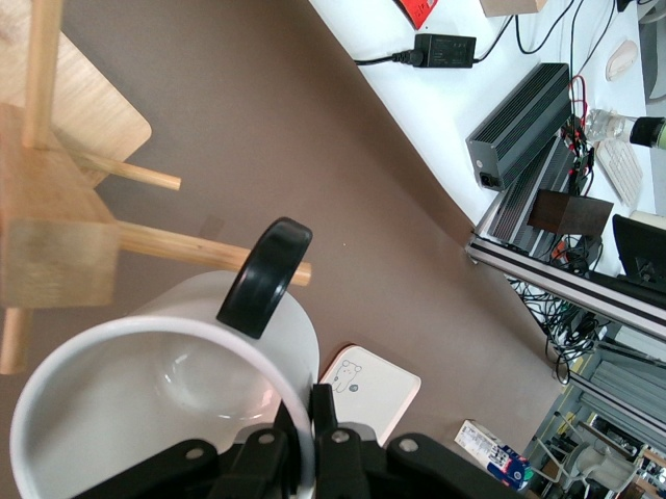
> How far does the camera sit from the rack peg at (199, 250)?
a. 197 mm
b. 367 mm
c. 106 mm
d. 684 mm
a
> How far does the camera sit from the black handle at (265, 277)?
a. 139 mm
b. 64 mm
a
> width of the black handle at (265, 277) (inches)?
0.7 in
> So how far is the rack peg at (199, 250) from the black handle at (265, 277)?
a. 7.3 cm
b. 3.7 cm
a
